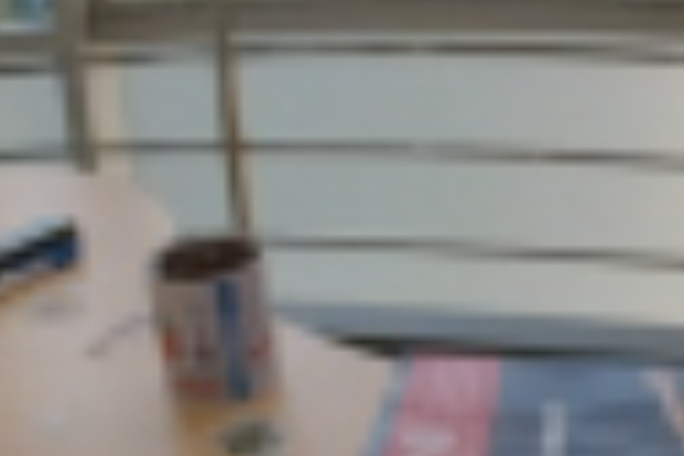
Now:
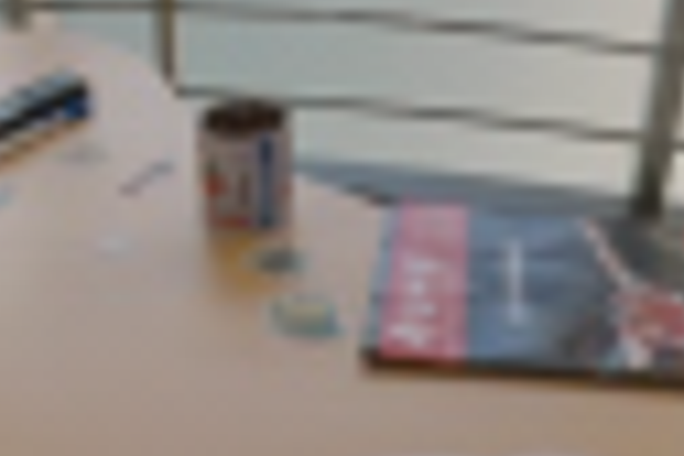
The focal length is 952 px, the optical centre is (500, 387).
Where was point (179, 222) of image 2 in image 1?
[145, 389]
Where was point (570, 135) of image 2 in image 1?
[677, 269]
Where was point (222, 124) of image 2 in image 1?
[178, 267]
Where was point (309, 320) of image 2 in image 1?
out of view
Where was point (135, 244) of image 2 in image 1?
[85, 417]
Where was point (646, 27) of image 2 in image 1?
out of view
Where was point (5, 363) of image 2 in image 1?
out of view
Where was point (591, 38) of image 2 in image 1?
out of view
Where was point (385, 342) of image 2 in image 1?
out of view
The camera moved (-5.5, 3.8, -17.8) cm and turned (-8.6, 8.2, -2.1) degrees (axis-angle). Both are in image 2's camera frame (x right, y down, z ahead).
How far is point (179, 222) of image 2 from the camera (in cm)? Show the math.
Same point in image 1: (145, 389)
Lens distortion: too large to triangulate
Estimated depth: about 71.4 cm
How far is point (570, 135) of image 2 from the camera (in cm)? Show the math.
Same point in image 1: (677, 269)
Lens distortion: small
Without the rotation = (677, 269) rotated by (8.6, -8.2, 2.1) degrees = (549, 127)
Shift in x = 549 - 570 = -21 px
Pixels from centre = 549 - 500 = 49 px
Depth = (focal length * move right - pixels from centre * move ahead) / shift = (952 * (-5.5) - 49 * (-17.8)) / (-21) = (-5236 - (-872.2)) / (-21) = -4363.8 / (-21) = 207.8 cm
